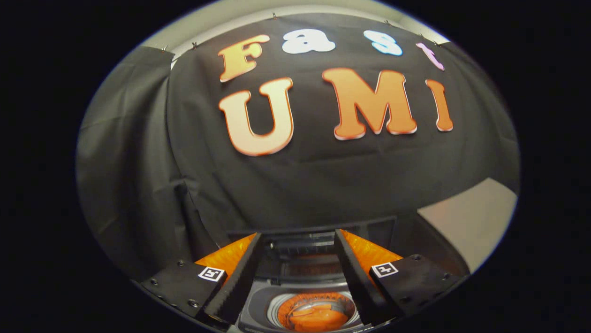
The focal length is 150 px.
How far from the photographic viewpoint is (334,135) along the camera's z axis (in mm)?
536

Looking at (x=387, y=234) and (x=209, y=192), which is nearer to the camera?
(x=387, y=234)

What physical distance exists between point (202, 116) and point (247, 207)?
0.547 meters

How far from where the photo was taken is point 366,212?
60.0 centimetres

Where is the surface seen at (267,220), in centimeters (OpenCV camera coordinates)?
(-13.9, 30.1, 68.0)

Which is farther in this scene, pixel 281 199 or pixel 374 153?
pixel 281 199

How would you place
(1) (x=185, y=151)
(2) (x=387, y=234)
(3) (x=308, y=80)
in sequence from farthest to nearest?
(1) (x=185, y=151) → (3) (x=308, y=80) → (2) (x=387, y=234)

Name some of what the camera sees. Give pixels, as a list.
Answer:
- small top-loading washing machine (258, 305)

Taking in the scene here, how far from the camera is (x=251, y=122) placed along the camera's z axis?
1.849 ft

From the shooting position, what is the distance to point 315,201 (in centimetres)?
61.7

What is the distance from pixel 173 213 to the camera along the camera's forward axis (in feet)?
1.731

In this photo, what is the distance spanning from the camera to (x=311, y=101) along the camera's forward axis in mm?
511

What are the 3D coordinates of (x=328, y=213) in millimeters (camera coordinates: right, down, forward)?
(143, 238, 624)

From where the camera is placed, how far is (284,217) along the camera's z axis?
661 millimetres

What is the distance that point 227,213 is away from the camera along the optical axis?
27.69 inches

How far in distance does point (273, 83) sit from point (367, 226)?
62.3 centimetres

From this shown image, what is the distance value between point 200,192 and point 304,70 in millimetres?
803

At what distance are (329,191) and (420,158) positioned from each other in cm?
45.6
